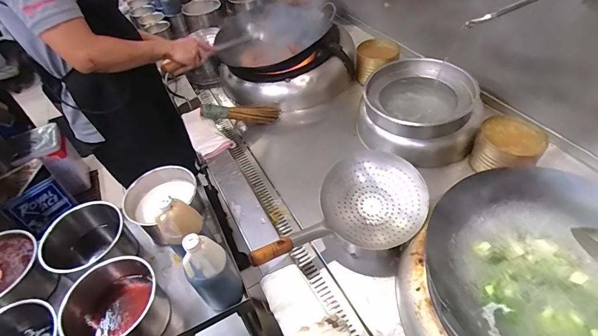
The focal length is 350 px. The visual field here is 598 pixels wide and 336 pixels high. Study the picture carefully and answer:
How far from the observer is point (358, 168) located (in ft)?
2.956

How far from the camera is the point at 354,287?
0.826 m

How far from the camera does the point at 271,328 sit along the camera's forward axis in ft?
4.317

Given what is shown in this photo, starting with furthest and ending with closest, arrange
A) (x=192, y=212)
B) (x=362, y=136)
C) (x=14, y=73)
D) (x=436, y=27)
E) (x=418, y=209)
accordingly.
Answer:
(x=14, y=73)
(x=436, y=27)
(x=362, y=136)
(x=418, y=209)
(x=192, y=212)

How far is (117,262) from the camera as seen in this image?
0.723m

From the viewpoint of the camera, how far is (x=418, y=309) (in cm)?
67.6

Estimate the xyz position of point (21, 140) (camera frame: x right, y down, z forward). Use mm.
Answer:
(-1361, -135, 1683)

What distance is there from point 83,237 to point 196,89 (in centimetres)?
72.2

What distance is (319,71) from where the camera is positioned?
119.4cm

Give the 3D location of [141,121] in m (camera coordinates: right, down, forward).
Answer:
(-0.478, -0.142, 1.041)

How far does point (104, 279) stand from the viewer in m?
0.724

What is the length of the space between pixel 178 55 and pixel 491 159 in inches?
35.80

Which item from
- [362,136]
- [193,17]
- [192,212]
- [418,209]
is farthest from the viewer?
[193,17]

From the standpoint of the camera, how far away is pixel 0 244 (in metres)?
0.748

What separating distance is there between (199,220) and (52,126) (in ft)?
4.917

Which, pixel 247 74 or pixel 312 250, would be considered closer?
pixel 312 250

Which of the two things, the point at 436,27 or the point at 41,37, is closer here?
the point at 41,37

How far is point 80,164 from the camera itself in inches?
76.34

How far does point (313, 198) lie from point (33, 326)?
683mm

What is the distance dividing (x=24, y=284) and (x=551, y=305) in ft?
3.241

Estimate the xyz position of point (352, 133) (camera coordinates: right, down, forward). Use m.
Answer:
(0.172, -0.114, 1.118)

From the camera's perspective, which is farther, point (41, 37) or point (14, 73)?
point (14, 73)

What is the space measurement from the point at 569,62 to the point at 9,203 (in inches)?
80.46
